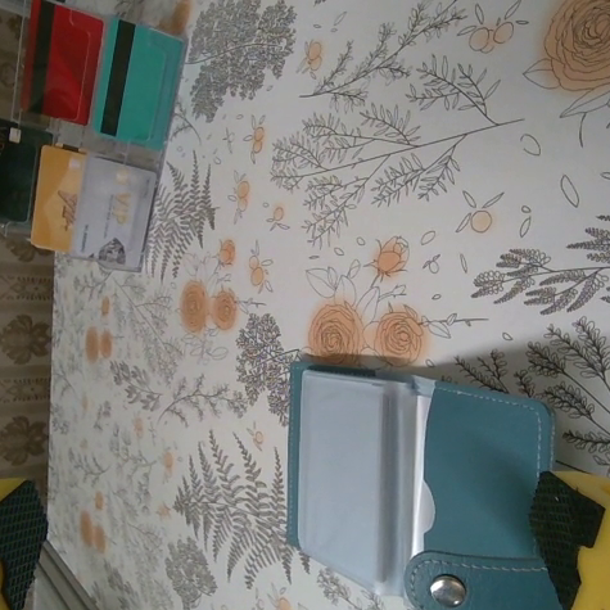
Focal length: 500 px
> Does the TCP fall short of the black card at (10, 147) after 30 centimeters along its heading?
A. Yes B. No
A. Yes
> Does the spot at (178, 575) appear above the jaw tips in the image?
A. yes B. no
B. no
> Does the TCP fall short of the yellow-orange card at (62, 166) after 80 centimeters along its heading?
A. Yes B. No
B. No
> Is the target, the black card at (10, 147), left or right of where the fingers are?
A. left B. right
A. left
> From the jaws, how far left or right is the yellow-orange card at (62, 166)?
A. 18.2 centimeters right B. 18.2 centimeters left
B. 18.2 centimeters left
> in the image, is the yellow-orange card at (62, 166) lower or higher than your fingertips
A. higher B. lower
A. higher
